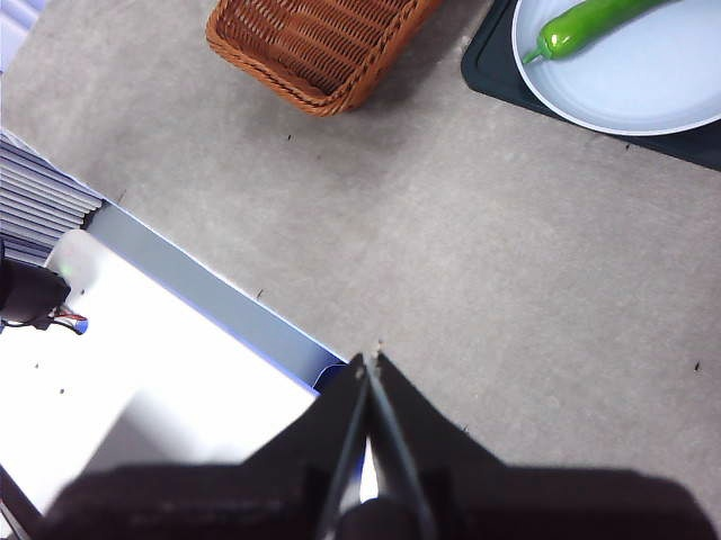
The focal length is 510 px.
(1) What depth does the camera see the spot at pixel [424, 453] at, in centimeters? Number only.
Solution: 8.2
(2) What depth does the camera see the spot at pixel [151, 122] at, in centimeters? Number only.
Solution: 58.0
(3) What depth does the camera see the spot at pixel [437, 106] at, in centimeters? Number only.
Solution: 45.1
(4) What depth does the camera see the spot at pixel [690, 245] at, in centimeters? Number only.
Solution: 35.2
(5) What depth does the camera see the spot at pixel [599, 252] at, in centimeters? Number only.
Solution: 37.3
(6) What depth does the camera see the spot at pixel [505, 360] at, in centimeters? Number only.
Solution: 37.9
